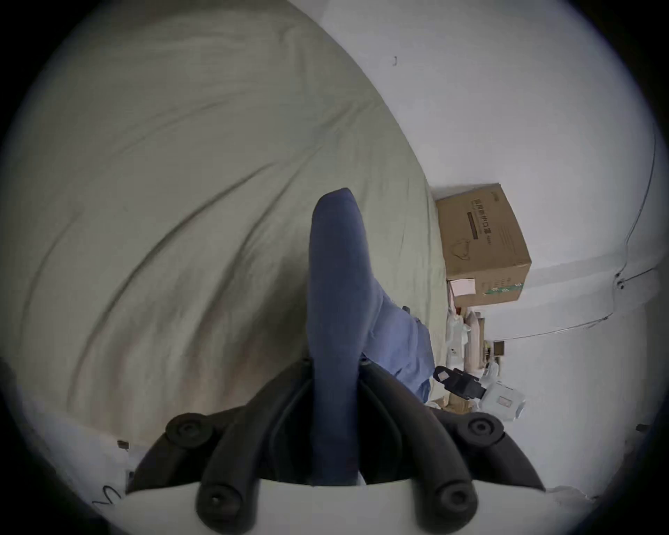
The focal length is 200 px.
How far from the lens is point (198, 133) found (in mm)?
106

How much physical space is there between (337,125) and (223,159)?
23.5cm

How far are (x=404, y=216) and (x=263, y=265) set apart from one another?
1.350 ft

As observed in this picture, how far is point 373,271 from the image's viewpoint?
0.285 metres

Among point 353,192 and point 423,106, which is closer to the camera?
point 353,192

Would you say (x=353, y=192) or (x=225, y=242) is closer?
(x=225, y=242)

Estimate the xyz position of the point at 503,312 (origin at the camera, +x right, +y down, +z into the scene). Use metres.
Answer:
(2.406, 0.625, 2.120)

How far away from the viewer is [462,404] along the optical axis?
1171 millimetres

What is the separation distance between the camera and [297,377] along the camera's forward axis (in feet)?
0.258

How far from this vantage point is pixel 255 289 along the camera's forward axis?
0.138m

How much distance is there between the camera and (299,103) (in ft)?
0.682

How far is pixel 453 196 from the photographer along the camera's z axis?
1.144m

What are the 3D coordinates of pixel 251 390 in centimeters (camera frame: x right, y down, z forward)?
(-6.1, 9.0, 12.0)

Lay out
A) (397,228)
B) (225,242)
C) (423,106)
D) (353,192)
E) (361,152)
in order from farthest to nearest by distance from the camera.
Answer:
(423,106), (397,228), (361,152), (353,192), (225,242)

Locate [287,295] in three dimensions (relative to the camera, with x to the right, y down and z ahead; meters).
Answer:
(-0.039, 0.022, 0.161)

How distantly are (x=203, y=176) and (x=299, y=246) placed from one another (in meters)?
0.102

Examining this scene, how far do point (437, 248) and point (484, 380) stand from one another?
0.653 metres

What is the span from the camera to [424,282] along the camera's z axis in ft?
1.714

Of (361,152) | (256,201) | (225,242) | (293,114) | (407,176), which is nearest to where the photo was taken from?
(225,242)

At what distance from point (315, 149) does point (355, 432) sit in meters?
0.271

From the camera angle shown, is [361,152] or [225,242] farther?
[361,152]

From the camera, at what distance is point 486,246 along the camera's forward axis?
866mm

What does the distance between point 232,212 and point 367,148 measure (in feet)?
1.101
